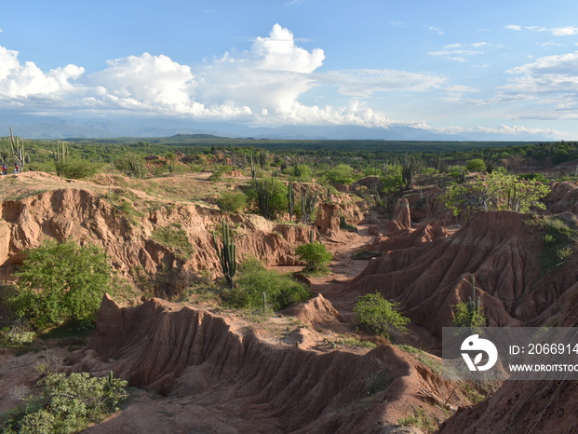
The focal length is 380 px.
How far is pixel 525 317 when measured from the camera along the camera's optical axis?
21316mm

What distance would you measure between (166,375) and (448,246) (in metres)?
20.5

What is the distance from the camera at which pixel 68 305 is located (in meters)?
21.4

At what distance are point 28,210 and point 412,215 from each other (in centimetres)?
4780

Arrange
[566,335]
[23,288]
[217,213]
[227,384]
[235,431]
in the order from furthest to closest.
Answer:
[217,213] → [23,288] → [227,384] → [235,431] → [566,335]

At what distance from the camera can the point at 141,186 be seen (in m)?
36.0

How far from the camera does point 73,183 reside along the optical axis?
29.8 m

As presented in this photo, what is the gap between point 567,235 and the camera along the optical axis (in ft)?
75.6

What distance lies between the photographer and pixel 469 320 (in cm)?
2008

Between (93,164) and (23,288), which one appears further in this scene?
(93,164)

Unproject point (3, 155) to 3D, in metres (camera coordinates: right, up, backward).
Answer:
(-40.91, 8.72, -55.30)

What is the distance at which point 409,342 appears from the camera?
68.8ft

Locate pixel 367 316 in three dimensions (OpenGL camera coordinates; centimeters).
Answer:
(434, -550, -2109)

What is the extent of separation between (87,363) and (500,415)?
52.4 ft

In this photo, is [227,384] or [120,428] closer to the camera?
[120,428]

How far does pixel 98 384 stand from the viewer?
1343 centimetres

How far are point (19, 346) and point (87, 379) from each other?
861cm

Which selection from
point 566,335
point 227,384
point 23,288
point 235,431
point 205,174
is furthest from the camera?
point 205,174

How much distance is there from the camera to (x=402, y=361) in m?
12.6

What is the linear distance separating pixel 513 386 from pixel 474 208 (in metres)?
32.2

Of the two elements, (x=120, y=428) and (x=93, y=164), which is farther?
(x=93, y=164)

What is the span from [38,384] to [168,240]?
14965 mm

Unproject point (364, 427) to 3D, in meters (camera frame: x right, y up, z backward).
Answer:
(2.00, -5.59, -10.07)
